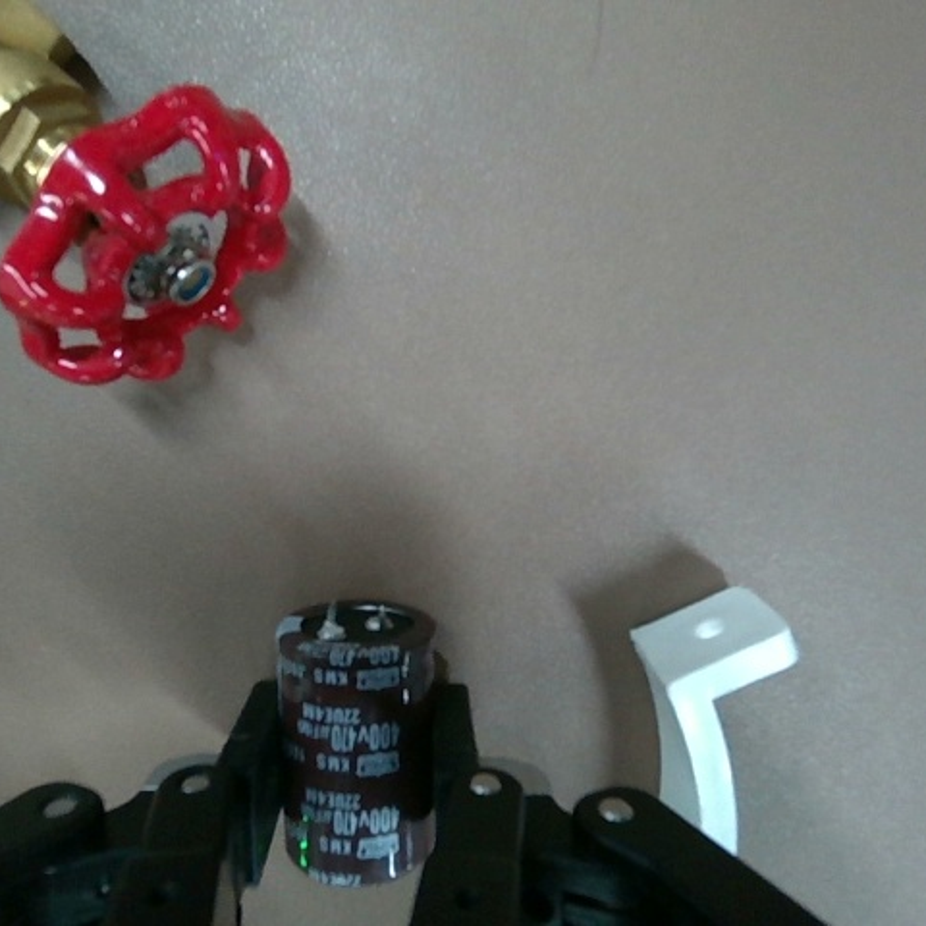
camera to the dark maroon electrolytic capacitor distance pls 5 inches
how long is the dark maroon electrolytic capacitor actually, not in the image 2 inches
Camera distance of the red-handled brass valve? 4 inches
How broad is the dark maroon electrolytic capacitor? 1 inch
Now find how far the red-handled brass valve located at (143, 232) is from the dark maroon electrolytic capacitor located at (355, 743). 4 inches
